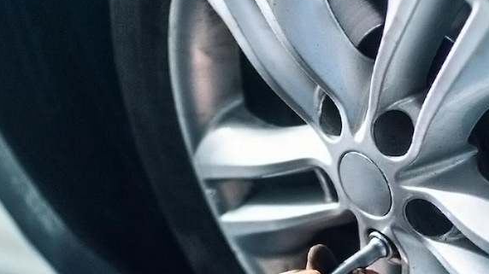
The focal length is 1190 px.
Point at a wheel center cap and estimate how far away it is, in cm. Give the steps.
Pixel: (364, 184)
Edges: (345, 154), (385, 214)
Size in the image = √((385 - 345)² + (214 - 154)²) = 72 px
Real size ≈ 5.9 cm
Distance = focal length × real size / size in the image = 1190 × 5.9 / 72 = 97.5 cm
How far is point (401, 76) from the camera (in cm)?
92.1
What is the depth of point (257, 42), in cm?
100.0
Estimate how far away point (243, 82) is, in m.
1.13
